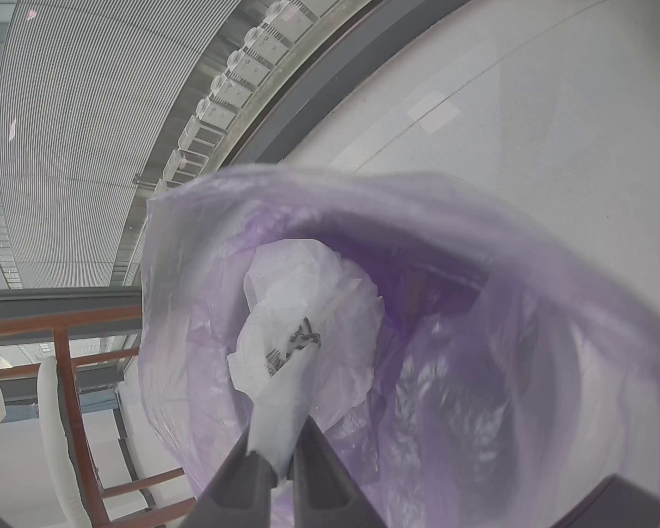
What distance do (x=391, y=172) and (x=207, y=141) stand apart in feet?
1.171

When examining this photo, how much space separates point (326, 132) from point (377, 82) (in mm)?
127

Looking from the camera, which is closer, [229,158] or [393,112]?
[393,112]

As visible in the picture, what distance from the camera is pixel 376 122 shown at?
369 mm

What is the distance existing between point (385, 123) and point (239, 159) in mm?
297

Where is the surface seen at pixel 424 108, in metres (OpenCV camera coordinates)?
(0.148, -0.231, 0.327)

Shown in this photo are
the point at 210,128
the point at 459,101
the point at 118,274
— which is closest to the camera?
the point at 459,101

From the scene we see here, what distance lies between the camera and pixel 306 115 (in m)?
0.405

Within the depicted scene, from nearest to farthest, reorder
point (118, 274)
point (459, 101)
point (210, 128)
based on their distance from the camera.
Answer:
point (459, 101) < point (210, 128) < point (118, 274)

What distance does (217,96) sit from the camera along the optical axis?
35.3cm

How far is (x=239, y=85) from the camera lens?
355 millimetres

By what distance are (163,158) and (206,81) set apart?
186 mm

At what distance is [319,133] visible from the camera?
427 millimetres

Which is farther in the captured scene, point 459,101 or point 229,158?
point 229,158

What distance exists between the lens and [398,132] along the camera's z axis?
1.145 ft

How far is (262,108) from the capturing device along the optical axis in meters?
0.417

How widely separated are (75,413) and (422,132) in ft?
2.578

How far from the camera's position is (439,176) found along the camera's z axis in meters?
0.317

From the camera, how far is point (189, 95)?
0.325m

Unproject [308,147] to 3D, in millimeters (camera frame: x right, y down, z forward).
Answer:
(-35, -221, 439)

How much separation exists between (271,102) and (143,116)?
23.9 cm

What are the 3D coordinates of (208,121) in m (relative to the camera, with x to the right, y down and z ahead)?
(-0.216, -0.277, 0.385)

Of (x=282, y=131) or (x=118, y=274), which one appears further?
(x=118, y=274)
